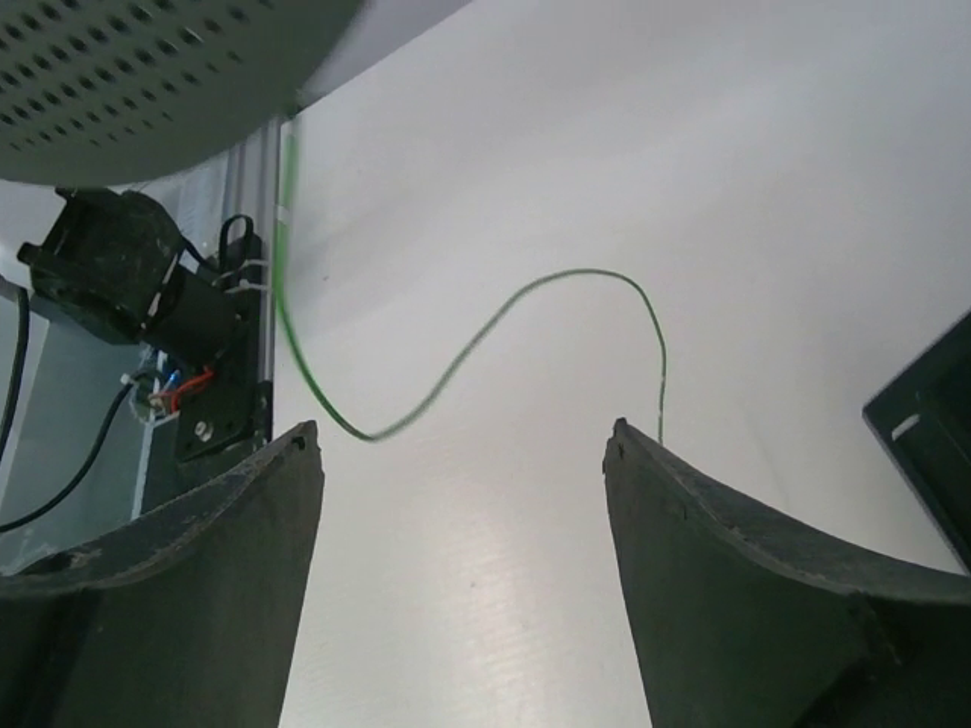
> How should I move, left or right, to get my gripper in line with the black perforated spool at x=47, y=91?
Left.
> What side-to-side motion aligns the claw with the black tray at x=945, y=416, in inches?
6.4 in to the right.
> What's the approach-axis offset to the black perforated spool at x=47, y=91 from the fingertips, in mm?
9 mm.
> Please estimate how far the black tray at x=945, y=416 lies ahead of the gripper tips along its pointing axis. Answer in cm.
4.3 cm.
